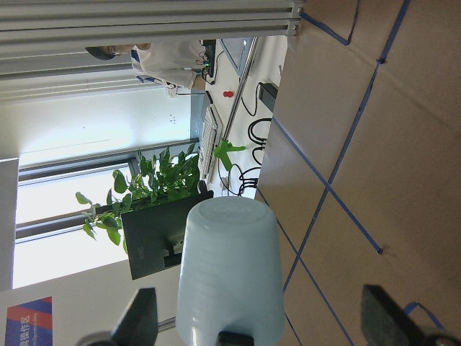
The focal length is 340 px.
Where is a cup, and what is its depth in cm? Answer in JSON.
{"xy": [230, 270], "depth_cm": 21.0}
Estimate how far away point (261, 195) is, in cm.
94.0
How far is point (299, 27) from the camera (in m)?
0.62
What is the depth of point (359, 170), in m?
0.55
